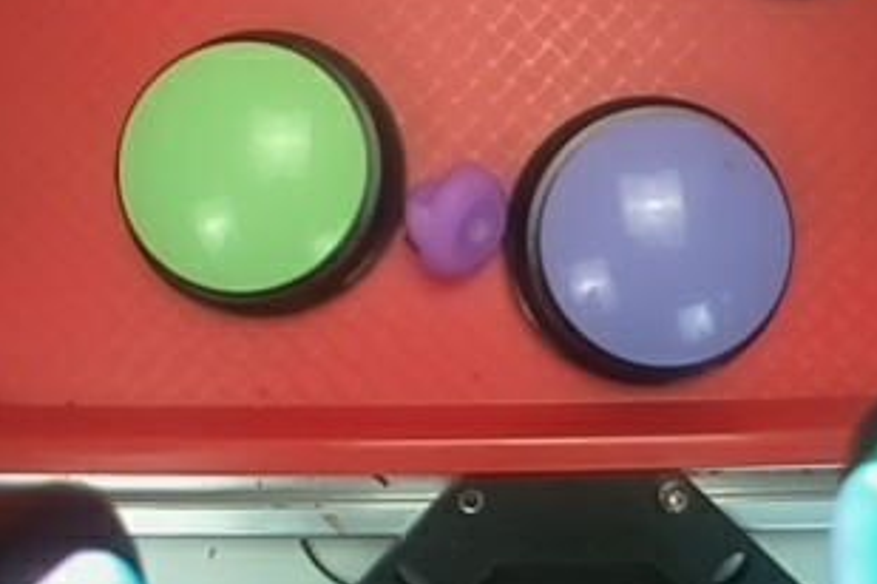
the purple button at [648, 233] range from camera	284 millimetres
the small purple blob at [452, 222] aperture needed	34 millimetres
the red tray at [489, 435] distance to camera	306 millimetres
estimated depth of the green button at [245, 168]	292 millimetres
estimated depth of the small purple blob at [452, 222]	307 millimetres
